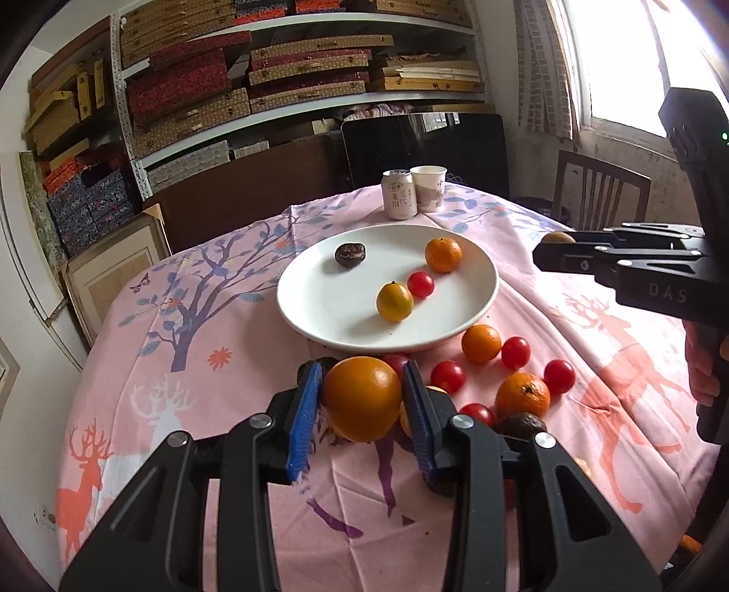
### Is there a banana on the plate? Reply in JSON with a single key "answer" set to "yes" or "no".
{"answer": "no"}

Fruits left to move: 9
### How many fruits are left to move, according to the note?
There are 9 fruits left to move.

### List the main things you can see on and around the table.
Plate, round fruits, can, cup, grippers, chair, shelves of boxes

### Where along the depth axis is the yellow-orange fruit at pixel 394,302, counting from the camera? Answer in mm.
271 mm

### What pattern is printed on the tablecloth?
Deer and branching trees

